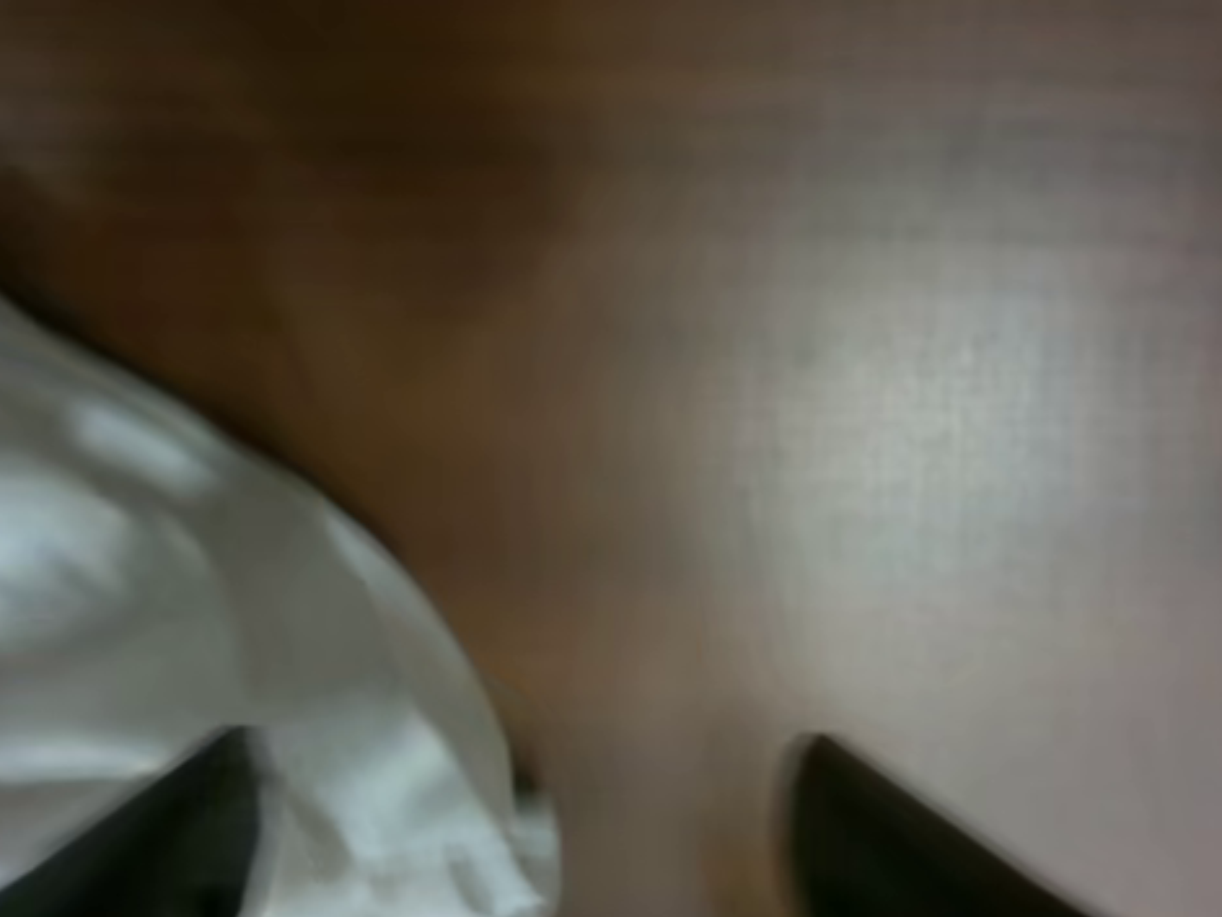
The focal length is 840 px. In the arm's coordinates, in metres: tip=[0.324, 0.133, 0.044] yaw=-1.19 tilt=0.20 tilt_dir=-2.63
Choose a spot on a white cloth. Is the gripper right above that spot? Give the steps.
White cloth: pixel (27, 586)
Spot straight below the gripper: (516, 486)
Error right in the picture ~ -0.080 m
Error up in the picture ~ -0.012 m
Picture right, in the arm's axes = (cos(yaw), sin(yaw)) = (cos(-1.19), sin(-1.19)) = (0.372, -0.928)
Picture up, in the arm's axes = (-sin(yaw), cos(yaw)) = (0.928, 0.372)
Move = error right * picture right + error up * picture up = -0.080 * (0.372, -0.928) + (-0.012) * (0.928, 0.372) = (-0.041, 0.070) m
Target = tip + move = (0.324, 0.133) + (-0.041, 0.070) = (0.283, 0.203) m
Length of the move = sqrt((-0.041)**2 + 0.070**2) = 0.081 m
Lined up (within 0.02 m)? 0.081 >= 0.02, so no
